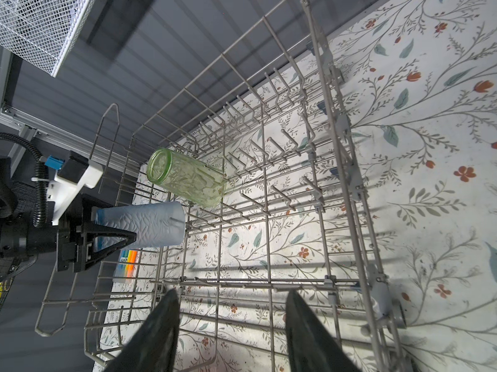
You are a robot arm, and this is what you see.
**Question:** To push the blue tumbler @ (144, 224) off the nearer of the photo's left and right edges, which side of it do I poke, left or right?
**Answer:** right

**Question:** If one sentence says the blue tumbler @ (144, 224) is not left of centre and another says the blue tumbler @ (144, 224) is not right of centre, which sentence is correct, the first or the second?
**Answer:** the second

